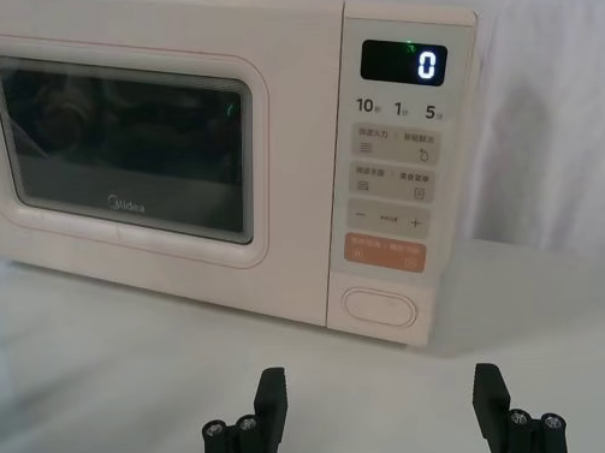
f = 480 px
Measure the wide oval button for me, longest side. Use cm.
Best guess, 5.8 centimeters.
Along the viewing direction, how far away is the wide oval button (cm)?
Approximately 36.0 centimeters.
